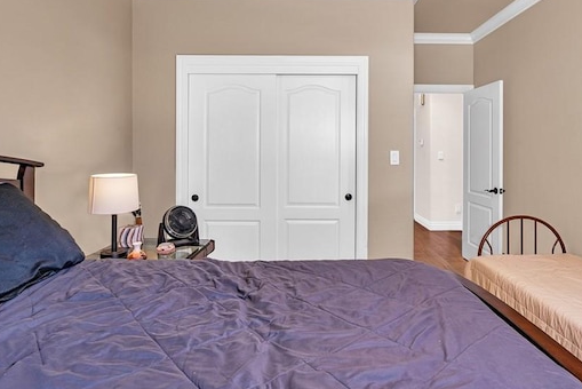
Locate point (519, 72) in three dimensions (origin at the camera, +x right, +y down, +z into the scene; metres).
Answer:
(2.16, -1.15, 3.37)

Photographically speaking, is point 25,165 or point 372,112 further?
point 372,112

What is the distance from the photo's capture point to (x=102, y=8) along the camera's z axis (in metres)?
2.70

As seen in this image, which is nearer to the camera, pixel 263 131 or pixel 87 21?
pixel 87 21

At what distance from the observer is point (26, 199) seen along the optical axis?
1.56m

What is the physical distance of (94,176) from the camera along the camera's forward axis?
2228mm

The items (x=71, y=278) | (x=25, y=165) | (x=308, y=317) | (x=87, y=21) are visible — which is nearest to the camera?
(x=308, y=317)

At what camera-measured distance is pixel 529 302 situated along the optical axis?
1955 mm

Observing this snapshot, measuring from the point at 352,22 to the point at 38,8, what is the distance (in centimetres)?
223

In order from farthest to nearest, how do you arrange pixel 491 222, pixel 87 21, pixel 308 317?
pixel 491 222
pixel 87 21
pixel 308 317

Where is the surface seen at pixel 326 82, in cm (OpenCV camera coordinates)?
(31, -97, 318)

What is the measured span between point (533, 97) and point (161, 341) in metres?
3.55

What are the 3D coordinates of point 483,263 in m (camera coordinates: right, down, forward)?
(1.30, 0.46, 2.48)

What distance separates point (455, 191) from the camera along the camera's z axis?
6.53 m

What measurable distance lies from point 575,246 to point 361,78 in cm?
210

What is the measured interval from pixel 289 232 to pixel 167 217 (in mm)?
1096

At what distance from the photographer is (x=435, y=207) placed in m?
6.52

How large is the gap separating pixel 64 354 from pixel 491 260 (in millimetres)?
2487

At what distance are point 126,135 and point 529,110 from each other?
11.6 feet

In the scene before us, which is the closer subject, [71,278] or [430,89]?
[71,278]

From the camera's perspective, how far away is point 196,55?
3160mm

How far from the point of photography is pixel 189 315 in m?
1.13

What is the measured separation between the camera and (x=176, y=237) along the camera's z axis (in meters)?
2.61
